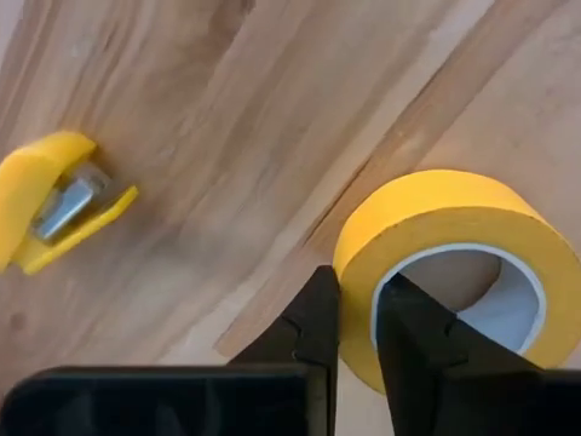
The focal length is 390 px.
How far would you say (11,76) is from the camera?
0.348 feet

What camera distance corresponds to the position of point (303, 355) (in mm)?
60

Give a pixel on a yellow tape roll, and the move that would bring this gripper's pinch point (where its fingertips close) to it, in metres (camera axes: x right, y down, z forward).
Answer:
(466, 279), offset (0.035, -0.002, 0.004)

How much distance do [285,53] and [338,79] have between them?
0.015 metres

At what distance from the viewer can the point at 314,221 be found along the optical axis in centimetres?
12.3

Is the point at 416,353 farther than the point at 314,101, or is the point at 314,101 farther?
the point at 314,101

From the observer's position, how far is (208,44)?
10.2 centimetres

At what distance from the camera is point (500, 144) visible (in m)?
0.112

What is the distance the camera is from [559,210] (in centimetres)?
12.1

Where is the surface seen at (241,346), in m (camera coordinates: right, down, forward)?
(-0.018, 0.047, 0.144)

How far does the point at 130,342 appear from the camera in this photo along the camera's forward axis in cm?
14.3

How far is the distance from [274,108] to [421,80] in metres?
0.041

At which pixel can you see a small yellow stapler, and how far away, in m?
(41, 199), 0.104 m

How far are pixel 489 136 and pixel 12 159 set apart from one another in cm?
12.6

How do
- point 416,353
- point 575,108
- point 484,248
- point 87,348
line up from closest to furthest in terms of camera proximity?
point 416,353 → point 484,248 → point 575,108 → point 87,348

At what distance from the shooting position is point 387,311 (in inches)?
3.09

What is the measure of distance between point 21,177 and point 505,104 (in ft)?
0.422

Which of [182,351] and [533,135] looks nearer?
[533,135]

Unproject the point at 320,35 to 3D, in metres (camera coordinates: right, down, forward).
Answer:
(0.008, -0.047, 0.101)
